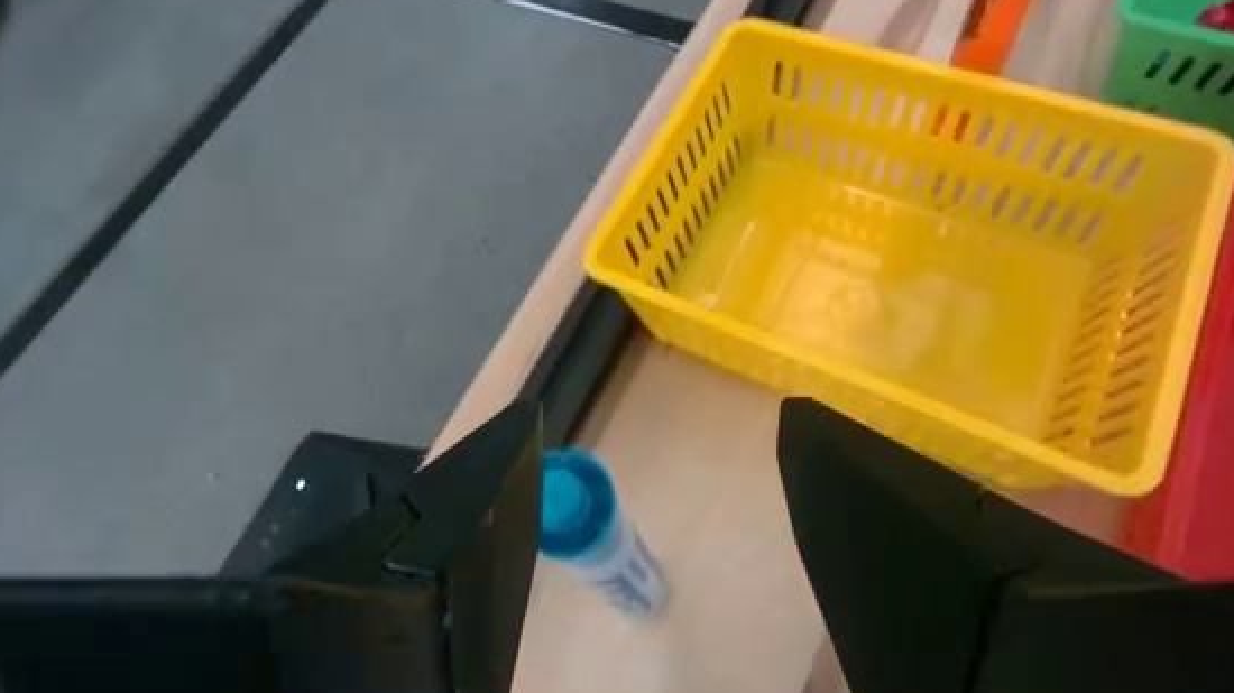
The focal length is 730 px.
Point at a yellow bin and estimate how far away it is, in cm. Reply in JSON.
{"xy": [900, 315], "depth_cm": 24.6}
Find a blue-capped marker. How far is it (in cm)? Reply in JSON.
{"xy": [595, 532], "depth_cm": 12.2}
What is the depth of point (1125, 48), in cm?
23.4
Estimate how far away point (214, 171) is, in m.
1.572
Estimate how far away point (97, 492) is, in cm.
125.2
